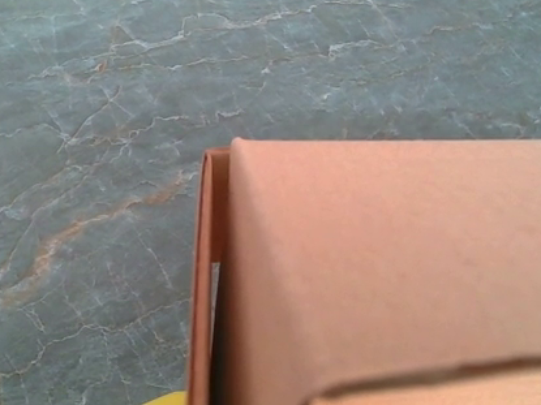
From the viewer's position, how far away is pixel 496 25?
392 mm

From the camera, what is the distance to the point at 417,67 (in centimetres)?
34.5

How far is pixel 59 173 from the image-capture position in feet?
0.778

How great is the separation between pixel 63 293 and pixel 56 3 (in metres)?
0.186

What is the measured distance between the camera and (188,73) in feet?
0.962

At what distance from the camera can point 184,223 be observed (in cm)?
24.0

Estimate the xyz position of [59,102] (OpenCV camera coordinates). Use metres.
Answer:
(-0.110, -0.053, 0.259)

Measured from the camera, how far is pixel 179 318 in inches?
8.46

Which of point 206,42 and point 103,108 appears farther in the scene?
point 206,42

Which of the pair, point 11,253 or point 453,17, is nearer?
point 11,253

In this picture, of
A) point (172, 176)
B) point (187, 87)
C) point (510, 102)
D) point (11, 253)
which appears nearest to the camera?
point (11, 253)

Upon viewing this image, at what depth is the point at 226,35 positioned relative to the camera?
0.318 metres

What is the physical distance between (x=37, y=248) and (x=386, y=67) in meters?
0.238

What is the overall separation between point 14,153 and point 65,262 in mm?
65

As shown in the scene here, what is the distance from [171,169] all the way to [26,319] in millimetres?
99

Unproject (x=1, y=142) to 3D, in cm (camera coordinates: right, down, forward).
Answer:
(-13.1, -3.0, 23.8)

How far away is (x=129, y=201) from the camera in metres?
0.239

